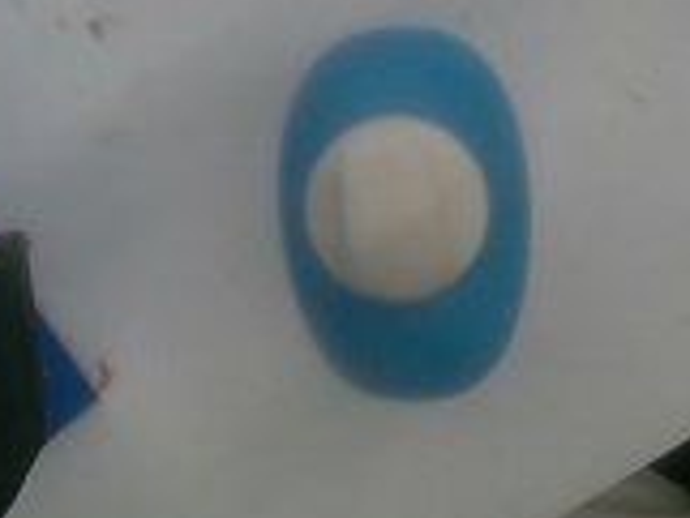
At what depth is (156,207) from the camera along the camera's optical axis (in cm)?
36.2

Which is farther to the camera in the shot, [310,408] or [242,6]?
[310,408]

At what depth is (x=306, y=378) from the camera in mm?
368

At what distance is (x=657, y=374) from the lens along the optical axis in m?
0.355

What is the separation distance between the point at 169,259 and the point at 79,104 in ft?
0.226

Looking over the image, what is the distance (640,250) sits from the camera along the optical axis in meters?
0.348

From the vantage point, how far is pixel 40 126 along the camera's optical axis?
14.22 inches

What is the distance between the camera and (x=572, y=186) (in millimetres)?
346

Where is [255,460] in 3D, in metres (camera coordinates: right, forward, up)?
(-0.035, 0.376, -0.079)

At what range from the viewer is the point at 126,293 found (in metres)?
0.369

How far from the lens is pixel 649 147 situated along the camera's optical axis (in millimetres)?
341

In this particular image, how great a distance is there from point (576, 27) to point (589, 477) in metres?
0.173

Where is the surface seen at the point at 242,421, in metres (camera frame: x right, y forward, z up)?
(-0.040, 0.374, -0.064)

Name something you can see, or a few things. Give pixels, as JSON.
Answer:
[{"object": "round cap", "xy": [396, 207]}]

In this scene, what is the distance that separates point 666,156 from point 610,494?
0.811ft

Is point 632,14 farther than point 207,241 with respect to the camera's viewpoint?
No

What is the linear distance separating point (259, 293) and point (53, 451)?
0.353 feet
